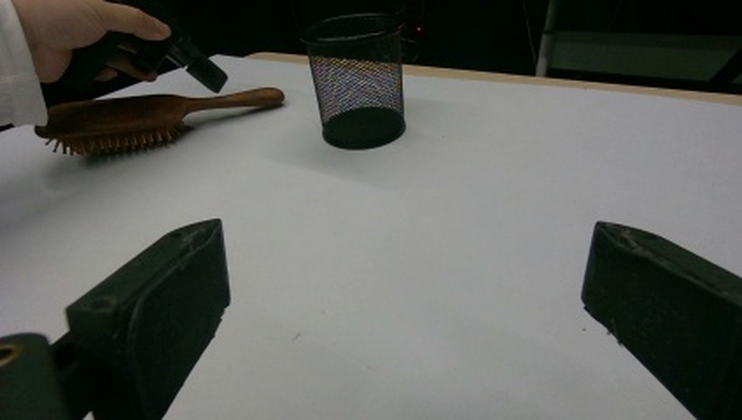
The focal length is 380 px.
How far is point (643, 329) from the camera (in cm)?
7.4
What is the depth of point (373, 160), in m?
0.331
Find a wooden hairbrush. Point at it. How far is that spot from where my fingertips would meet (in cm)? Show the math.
Where the fingertips would meet: at (400, 231), depth ≈ 11.2 cm
Wooden hairbrush: at (132, 114), depth ≈ 38.0 cm
Ahead = object depth - fingertip depth = 38.0 - 11.2 = 26.8 cm
Right of the fingertips ≈ -24.8 cm
Down from the fingertips ≈ -10.2 cm
Distance = √(ahead² + right² + down²) = √(26.8² + (-24.8)² + (-10.2)²) = 37.9 cm
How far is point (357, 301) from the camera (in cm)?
21.1
